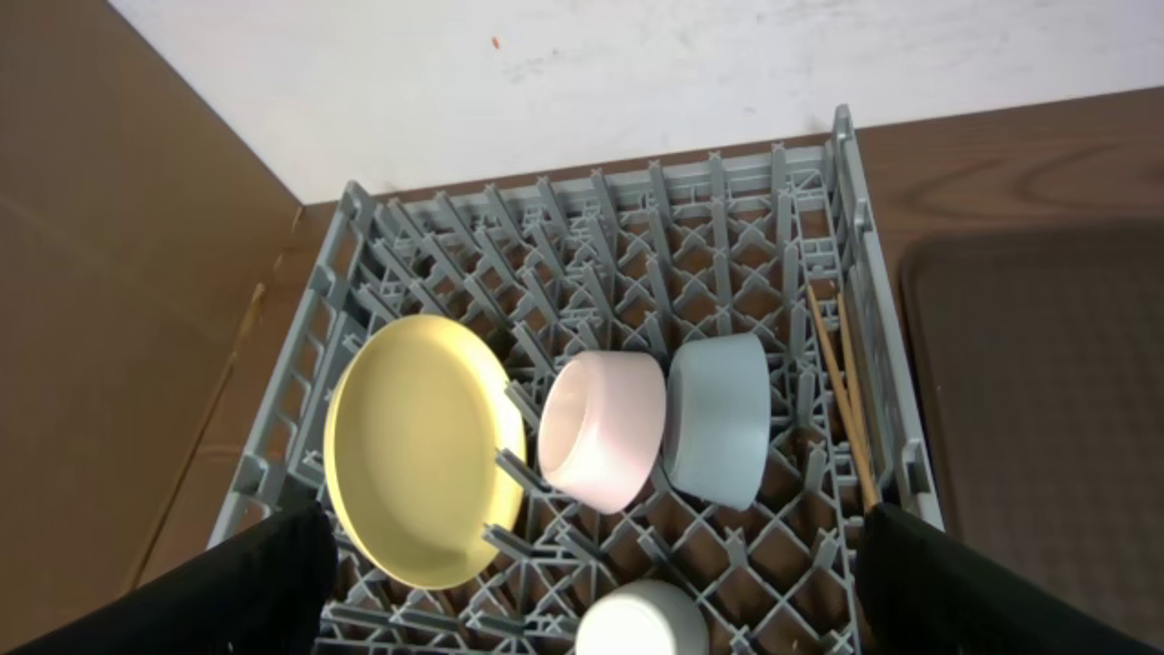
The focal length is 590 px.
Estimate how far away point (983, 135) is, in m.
0.558
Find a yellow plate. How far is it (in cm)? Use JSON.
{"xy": [422, 412], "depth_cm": 42.3}
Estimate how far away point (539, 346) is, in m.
0.500
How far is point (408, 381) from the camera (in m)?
0.414
